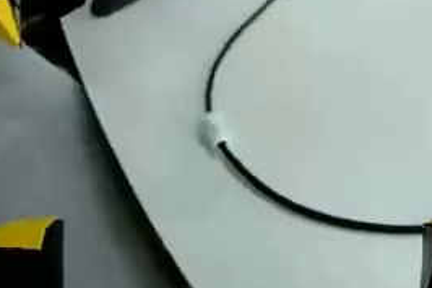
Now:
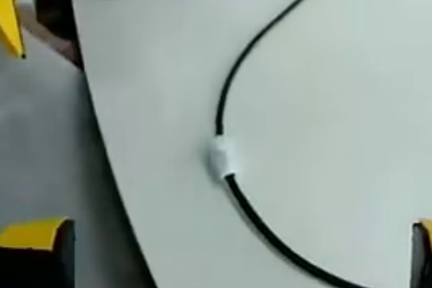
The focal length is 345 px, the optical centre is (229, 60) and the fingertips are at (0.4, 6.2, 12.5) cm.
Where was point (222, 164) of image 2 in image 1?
[213, 134]
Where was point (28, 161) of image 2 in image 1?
[39, 166]
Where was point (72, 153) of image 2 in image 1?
[78, 156]
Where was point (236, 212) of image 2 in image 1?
[229, 172]
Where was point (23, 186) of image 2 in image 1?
[36, 182]
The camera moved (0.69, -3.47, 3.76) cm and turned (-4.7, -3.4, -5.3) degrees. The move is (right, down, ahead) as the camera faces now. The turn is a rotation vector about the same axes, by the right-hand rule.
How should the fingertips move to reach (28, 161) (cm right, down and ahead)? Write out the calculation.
Match in image 1: (39, 166)
Lens distortion: too large to triangulate
Depth ≈ 24.5 cm
Right of the camera ≈ -16.9 cm
Down from the camera ≈ 8.5 cm
From the fingertips = (right, down, depth) - fingertips = (-16.9, 8.5, 24.5) - (0.4, 6.2, 12.5) = (-17.3, 2.3, 12.0) cm
Between the fingers? no
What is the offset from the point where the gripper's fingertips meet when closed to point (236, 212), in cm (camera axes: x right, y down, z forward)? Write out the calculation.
Match in image 1: (229, 172)
Lens distortion: too large to triangulate
Depth ≈ 22.4 cm
Right of the camera ≈ 0.4 cm
Down from the camera ≈ 10.6 cm
From the fingertips = (right, down, depth) - fingertips = (0.4, 10.6, 22.4) - (0.4, 6.2, 12.5) = (0.0, 4.4, 9.9) cm
Between the fingers? no
